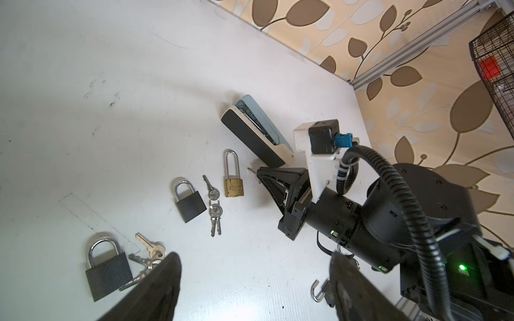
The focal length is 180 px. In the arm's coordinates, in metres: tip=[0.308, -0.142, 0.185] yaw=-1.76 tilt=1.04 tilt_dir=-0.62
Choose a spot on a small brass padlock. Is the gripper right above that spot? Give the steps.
Small brass padlock: at (234, 190)
Spot straight below the gripper: (172, 255)
Offset right in the picture ≈ 0.073 m
Offset up in the picture ≈ 0.086 m
Picture right, in the arm's axes = (cos(yaw), sin(yaw)) = (cos(-1.76), sin(-1.76)) = (-0.188, -0.982)
Picture up, in the arm's axes = (-sin(yaw), cos(yaw)) = (0.982, -0.188)
Move = offset right × picture right + offset up × picture up = 0.073 × (-0.188, -0.982) + 0.086 × (0.982, -0.188) = (0.071, -0.088) m
Target = tip + move = (0.308, -0.142) + (0.071, -0.088) = (0.379, -0.230) m
Distance to move = √(0.071² + (-0.088)²) = 0.113 m
Lined up (within 0.02 m)? 0.113 ≥ 0.02, so no
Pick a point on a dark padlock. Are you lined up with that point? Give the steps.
Dark padlock: at (108, 275)
Spot straight below the gripper: (172, 255)
Offset right in the picture ≈ -0.059 m
Offset up in the picture ≈ -0.015 m
Picture right, in the arm's axes = (cos(yaw), sin(yaw)) = (cos(-1.76), sin(-1.76)) = (-0.188, -0.982)
Picture up, in the arm's axes = (-sin(yaw), cos(yaw)) = (0.982, -0.188)
Move = offset right × picture right + offset up × picture up = -0.059 × (-0.188, -0.982) + (-0.015) × (0.982, -0.188) = (-0.004, 0.061) m
Target = tip + move = (0.308, -0.142) + (-0.004, 0.061) = (0.304, -0.081) m
Distance to move = √((-0.004)² + 0.061²) = 0.061 m
Lined up (within 0.02 m)? 0.061 ≥ 0.02, so no
